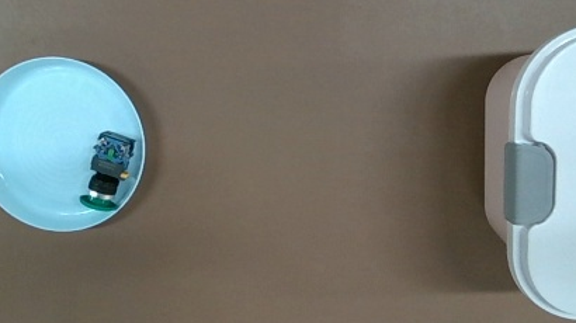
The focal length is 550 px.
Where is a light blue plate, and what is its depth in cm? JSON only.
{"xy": [41, 117], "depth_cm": 58.0}
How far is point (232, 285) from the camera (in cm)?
60.1
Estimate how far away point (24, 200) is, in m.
0.589
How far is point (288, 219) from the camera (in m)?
0.589
